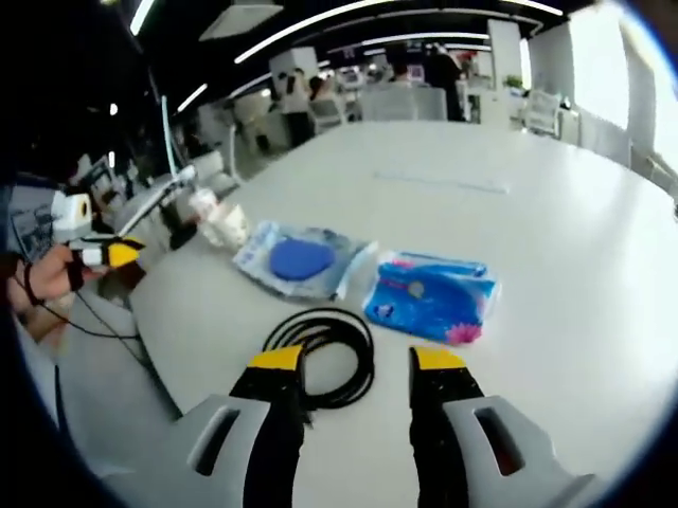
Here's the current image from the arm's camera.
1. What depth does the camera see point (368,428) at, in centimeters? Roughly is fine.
15
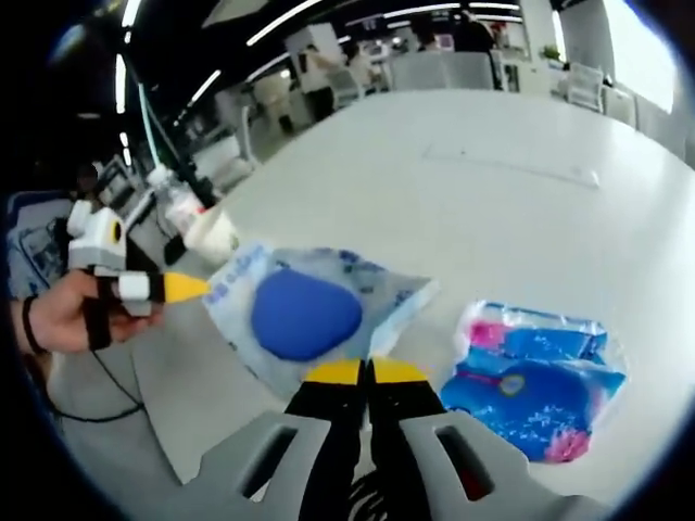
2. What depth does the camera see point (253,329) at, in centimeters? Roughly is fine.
18
